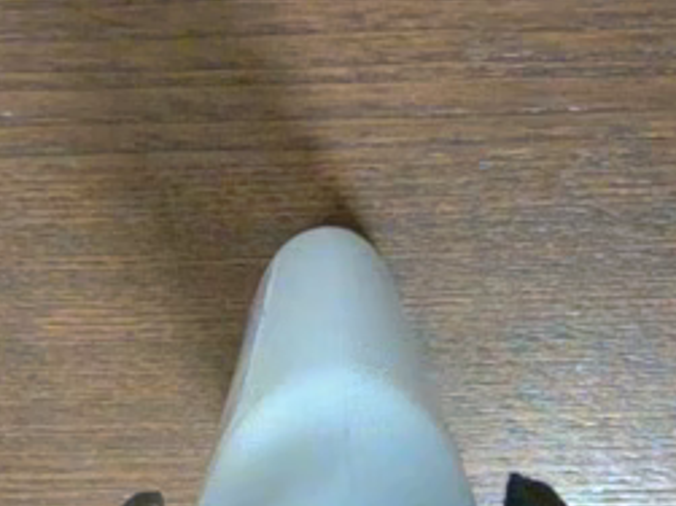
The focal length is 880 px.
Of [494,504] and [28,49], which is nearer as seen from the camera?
[28,49]

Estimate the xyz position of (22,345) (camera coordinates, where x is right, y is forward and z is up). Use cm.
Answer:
(-6.3, 17.4, -1.9)

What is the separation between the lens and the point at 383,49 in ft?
0.538

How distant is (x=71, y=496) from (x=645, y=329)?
0.399 ft

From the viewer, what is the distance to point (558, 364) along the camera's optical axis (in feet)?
0.585

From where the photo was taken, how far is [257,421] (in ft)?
0.350

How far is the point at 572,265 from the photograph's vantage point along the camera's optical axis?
6.85 inches

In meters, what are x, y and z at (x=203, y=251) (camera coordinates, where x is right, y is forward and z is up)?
(-0.027, 0.171, 0.000)

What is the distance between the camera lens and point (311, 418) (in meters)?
0.104

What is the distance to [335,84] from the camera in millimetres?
165

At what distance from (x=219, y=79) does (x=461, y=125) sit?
0.154 ft

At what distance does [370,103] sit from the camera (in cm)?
16.6

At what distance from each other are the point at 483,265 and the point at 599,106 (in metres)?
0.037

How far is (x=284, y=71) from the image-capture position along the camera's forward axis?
6.46 inches

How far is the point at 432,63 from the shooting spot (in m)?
0.165

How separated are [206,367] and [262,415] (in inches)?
2.79

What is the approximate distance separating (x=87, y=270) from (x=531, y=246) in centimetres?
8.7

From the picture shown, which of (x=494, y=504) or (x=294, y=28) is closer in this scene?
(x=294, y=28)

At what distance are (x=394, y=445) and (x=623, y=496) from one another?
0.337ft

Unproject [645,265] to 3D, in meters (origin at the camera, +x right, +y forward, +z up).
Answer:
(0.060, 0.175, -0.002)
